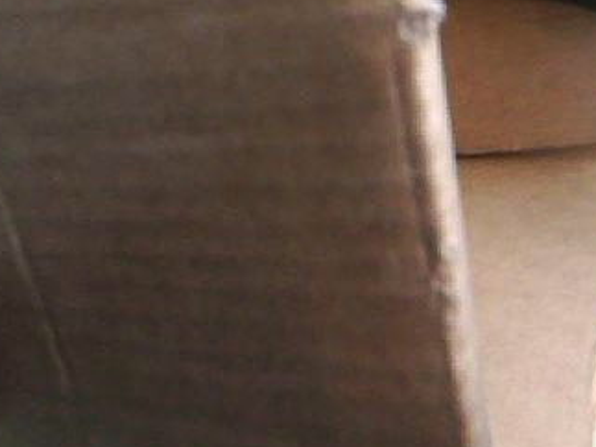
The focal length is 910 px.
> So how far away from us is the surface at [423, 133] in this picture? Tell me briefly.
8.9 cm from the camera.
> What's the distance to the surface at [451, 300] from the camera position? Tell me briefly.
9.7 cm.
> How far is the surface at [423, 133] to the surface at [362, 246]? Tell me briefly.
~1.5 cm
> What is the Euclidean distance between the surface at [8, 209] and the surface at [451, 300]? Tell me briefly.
Approximately 5.5 cm.
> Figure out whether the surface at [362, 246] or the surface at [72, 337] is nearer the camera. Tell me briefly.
That's the surface at [362, 246].
